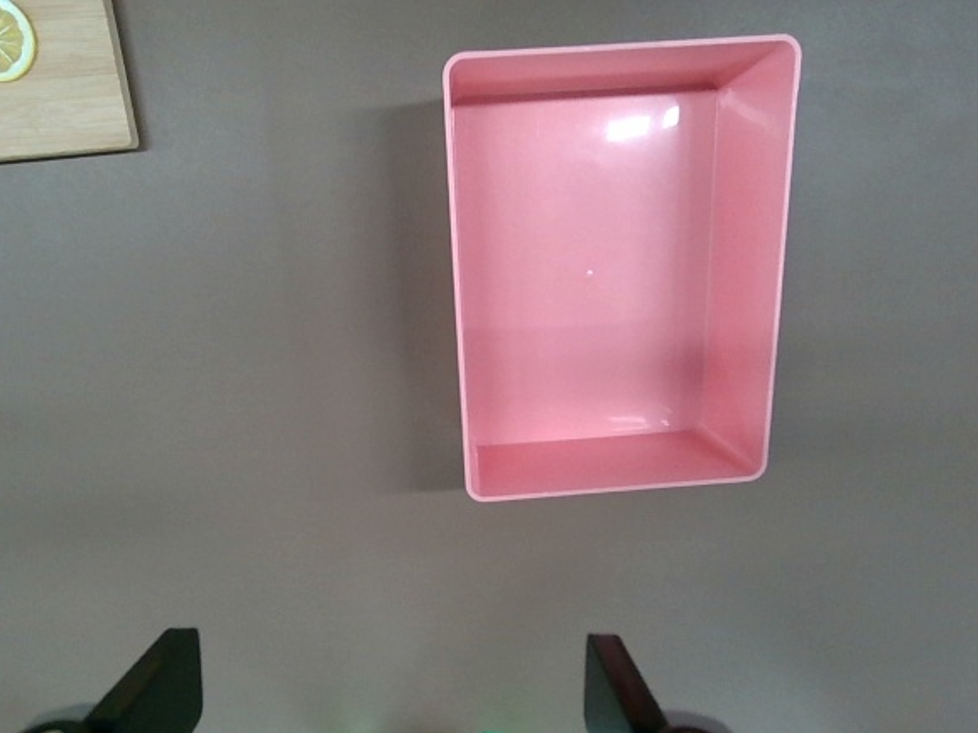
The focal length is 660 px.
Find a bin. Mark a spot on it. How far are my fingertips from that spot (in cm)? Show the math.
Where the fingertips would meet: pixel (398, 646), depth ≈ 16.4 cm
Bin: pixel (588, 286), depth ≈ 57.3 cm
Forward = object depth − fingertip depth = 57.3 − 16.4 = 40.9 cm
Right of the fingertips ≈ 13.9 cm
Down from the fingertips ≈ -16.7 cm
Total distance = √(forward² + right² + down²) = √(40.9² + 13.9² + (-16.7)²) = 46.3 cm
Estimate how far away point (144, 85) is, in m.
0.51
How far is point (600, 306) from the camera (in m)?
0.58
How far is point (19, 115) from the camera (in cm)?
50.2
